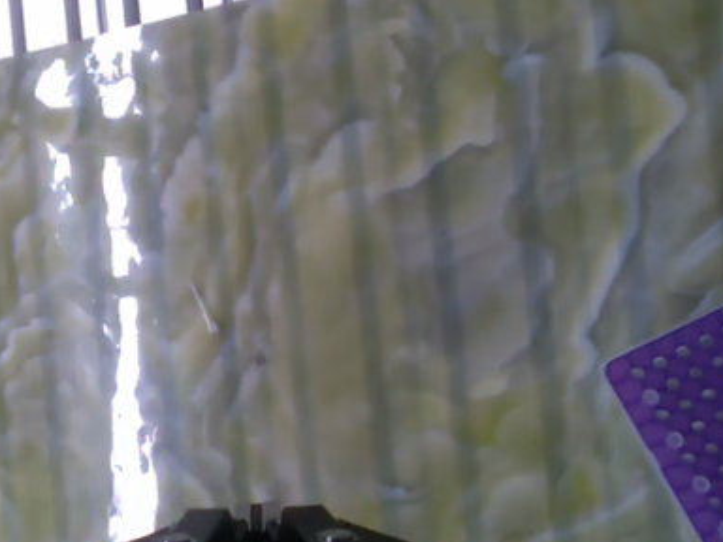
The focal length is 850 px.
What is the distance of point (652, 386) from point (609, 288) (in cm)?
6.1

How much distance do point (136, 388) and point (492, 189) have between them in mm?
221

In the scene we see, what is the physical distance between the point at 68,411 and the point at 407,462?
20.2 centimetres

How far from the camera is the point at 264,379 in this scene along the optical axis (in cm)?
43.7

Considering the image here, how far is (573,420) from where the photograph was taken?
15.27 inches

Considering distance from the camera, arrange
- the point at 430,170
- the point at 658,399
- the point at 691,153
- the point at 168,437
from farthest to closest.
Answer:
the point at 168,437, the point at 430,170, the point at 691,153, the point at 658,399

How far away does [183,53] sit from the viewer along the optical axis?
45.4 cm

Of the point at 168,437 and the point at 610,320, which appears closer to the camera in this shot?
the point at 610,320

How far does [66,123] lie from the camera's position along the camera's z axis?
47.9 centimetres

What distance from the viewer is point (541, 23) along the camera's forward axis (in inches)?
15.51

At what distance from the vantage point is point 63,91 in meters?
0.480

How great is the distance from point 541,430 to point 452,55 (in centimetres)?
17.7

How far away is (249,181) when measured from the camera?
0.441 metres

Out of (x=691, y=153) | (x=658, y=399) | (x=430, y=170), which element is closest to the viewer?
(x=658, y=399)

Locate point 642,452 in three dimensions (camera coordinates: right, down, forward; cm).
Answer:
(11.9, 7.8, 37.9)

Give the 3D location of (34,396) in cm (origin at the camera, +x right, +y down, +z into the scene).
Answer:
(-19.3, 7.4, 48.6)

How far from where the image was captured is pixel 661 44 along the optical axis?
0.378 m

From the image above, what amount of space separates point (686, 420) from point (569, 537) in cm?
8.9

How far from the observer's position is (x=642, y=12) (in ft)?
1.248

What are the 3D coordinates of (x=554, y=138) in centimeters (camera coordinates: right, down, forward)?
(8.5, -5.9, 39.2)

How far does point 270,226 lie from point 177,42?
0.115 m

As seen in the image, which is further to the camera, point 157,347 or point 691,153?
point 157,347

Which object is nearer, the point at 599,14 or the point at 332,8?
the point at 599,14
